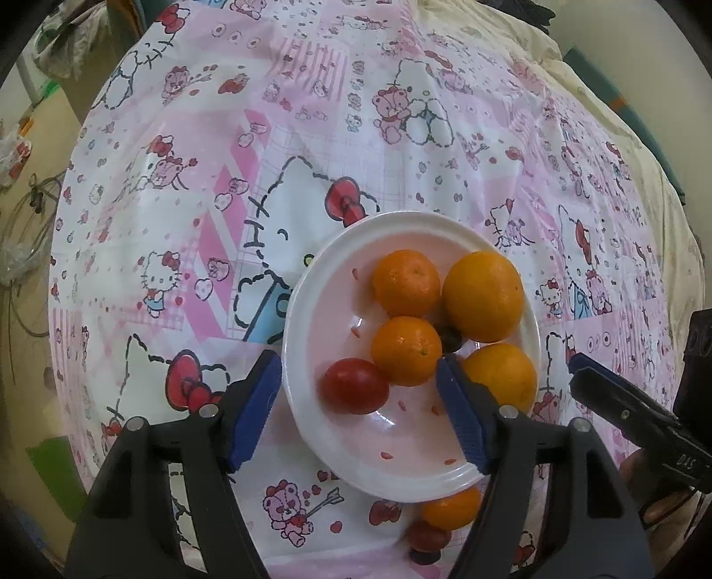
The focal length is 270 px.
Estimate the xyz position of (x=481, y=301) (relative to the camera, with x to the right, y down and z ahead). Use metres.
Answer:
(0.078, 0.010, 0.160)

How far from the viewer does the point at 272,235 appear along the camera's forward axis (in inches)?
6.58

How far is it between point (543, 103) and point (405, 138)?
346mm

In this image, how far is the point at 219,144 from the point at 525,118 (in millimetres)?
408

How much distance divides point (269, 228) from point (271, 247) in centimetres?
1.3

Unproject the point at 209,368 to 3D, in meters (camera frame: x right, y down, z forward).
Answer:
(-0.080, 0.045, 0.129)

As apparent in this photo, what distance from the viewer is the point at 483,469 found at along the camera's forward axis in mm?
59

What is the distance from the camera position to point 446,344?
0.176 metres

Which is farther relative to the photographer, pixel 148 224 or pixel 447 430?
pixel 447 430

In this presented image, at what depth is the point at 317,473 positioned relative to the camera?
0.453 ft

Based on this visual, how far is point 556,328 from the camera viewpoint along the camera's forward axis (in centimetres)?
20.4

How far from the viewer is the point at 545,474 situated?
16.4 cm

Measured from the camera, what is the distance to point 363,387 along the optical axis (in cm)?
14.1

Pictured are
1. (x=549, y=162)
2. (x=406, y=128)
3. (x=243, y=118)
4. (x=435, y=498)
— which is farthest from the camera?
(x=549, y=162)

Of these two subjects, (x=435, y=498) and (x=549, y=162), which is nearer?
(x=435, y=498)

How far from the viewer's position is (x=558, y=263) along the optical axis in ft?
0.742

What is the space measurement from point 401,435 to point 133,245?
210 millimetres
